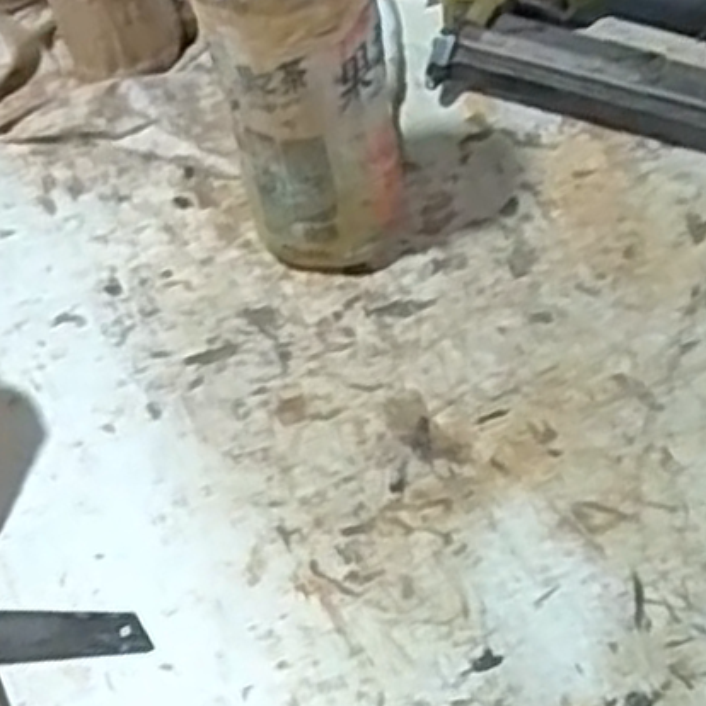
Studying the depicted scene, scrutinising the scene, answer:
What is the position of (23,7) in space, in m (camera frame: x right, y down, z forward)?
(-0.183, -0.192, 0.679)

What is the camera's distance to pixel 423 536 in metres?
0.484

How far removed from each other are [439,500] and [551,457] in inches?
2.02

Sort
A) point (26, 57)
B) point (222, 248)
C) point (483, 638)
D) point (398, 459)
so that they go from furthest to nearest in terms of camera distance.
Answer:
point (26, 57) > point (222, 248) > point (398, 459) > point (483, 638)

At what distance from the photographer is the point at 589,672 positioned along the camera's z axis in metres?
0.443

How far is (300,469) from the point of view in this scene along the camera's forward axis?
0.510 metres

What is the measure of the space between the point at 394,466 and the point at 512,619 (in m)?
0.084

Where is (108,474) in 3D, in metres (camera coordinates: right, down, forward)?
(-0.104, 0.052, 0.515)

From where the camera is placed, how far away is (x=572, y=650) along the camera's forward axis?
1.471ft

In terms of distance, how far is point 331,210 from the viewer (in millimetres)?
535

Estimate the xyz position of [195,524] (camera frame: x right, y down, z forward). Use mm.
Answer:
(-65, 70, 498)

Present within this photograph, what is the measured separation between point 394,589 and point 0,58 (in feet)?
1.203

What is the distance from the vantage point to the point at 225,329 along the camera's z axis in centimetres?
55.9

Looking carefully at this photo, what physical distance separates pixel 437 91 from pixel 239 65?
7.27 inches

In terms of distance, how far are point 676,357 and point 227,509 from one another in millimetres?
206

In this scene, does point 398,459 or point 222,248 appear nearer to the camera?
point 398,459

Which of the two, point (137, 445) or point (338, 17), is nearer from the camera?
point (338, 17)

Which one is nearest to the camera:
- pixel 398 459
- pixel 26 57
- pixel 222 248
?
pixel 398 459

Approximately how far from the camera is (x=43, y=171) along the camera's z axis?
2.076ft

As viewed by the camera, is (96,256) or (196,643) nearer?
(196,643)

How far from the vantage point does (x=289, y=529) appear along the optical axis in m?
0.492

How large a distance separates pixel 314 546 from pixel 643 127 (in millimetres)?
286

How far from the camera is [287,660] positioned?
0.457 m
